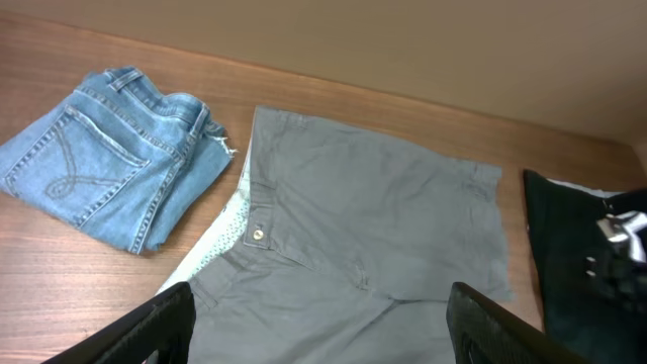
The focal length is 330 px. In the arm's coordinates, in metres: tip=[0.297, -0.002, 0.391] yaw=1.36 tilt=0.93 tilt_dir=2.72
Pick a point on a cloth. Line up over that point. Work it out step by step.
Cloth: pixel (113, 162)
Spot straight below the gripper: (241, 330)
Gap right in the image ≈ -0.192 m
Gap up in the image ≈ 0.199 m
Image right, in the arm's axes = (cos(yaw), sin(yaw)) = (cos(1.36), sin(1.36)) = (0.209, 0.978)
Image up, in the arm's axes = (-sin(yaw), cos(yaw)) = (-0.978, 0.209)
Move = gap right · image right + gap up · image up = -0.192 · (0.209, 0.978) + 0.199 · (-0.978, 0.209) = (-0.235, -0.146) m
New position = tip + move = (0.297, -0.002) + (-0.235, -0.146) = (0.062, -0.148) m
Distance to move = √((-0.235)² + (-0.146)²) = 0.277 m
Already lined up (within 0.02 m)? 0.277 ≥ 0.02, so no
